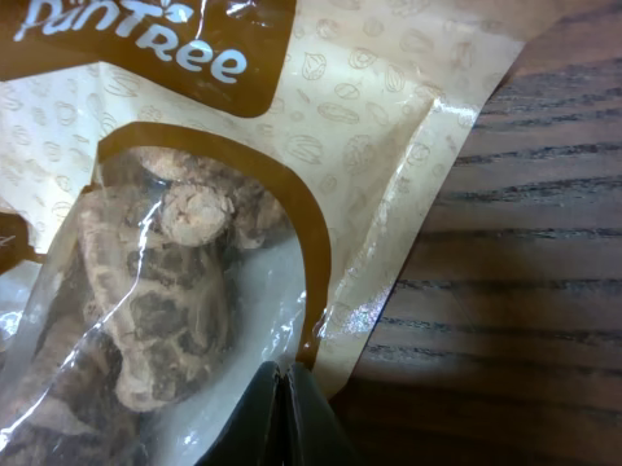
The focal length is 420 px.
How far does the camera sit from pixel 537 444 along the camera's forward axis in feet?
0.274

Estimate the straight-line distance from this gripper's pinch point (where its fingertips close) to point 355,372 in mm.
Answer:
17

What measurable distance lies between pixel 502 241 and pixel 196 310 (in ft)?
0.208

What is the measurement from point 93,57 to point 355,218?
6.1 centimetres

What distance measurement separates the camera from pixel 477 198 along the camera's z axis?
0.092 meters

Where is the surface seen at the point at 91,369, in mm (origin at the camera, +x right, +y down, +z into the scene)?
(-42, 26, 77)

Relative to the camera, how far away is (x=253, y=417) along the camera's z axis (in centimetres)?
6.7

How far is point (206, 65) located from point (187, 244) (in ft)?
0.119

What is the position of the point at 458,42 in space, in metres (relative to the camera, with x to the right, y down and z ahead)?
(0.030, -0.039, 0.087)

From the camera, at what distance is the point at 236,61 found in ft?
0.274

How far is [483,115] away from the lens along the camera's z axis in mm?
90

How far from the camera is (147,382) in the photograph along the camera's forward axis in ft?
0.253

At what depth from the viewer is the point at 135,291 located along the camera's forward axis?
0.248ft

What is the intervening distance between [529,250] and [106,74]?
0.090 meters

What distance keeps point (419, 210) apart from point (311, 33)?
0.043 meters

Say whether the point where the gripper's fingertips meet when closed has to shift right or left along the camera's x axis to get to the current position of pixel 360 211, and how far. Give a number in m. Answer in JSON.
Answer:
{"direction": "right", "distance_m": 0.017}

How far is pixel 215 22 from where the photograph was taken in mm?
83

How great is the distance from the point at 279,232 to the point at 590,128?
6.5cm

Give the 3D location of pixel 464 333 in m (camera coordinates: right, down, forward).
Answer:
(0.032, 0.021, 0.090)

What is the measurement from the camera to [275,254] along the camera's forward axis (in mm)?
87

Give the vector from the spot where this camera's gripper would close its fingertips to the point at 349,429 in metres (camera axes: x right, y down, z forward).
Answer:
(0.015, 0.010, 0.000)
